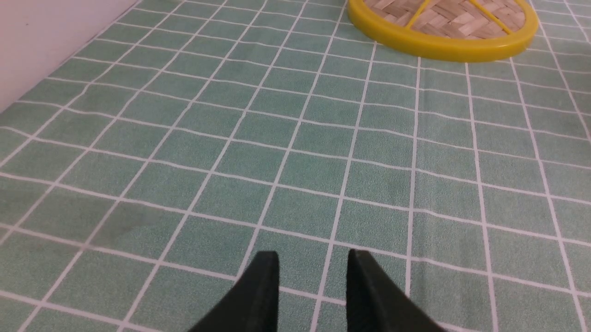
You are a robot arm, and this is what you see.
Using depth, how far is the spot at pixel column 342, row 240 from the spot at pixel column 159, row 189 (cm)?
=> 13.3 centimetres
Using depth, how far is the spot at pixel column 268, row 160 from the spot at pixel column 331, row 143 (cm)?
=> 5.5 centimetres
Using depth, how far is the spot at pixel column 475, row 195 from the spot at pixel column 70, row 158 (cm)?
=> 30.0 centimetres
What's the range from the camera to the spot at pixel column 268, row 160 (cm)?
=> 32.2 centimetres
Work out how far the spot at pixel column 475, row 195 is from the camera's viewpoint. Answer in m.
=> 0.306 metres
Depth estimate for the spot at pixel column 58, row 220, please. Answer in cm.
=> 27.1 centimetres
